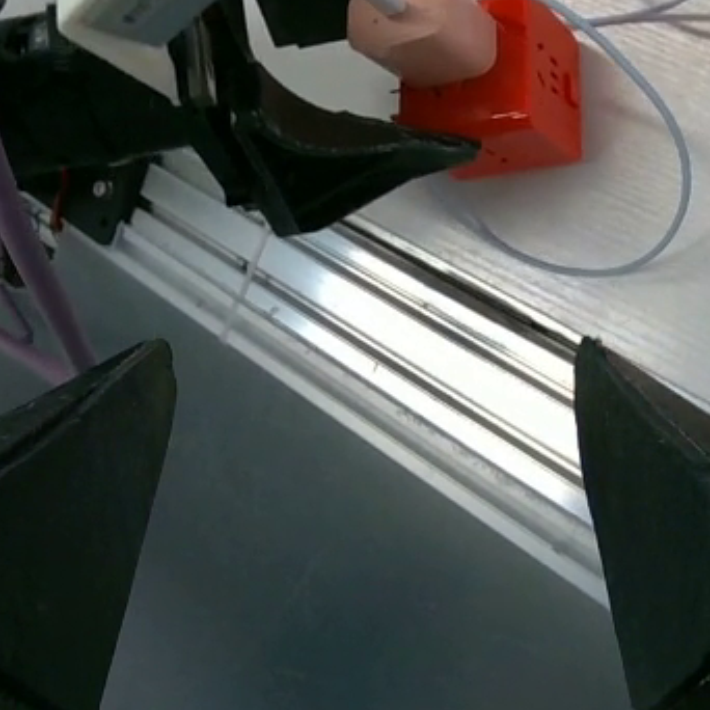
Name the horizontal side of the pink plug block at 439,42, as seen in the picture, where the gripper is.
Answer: Left
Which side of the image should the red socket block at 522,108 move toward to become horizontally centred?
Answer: Left
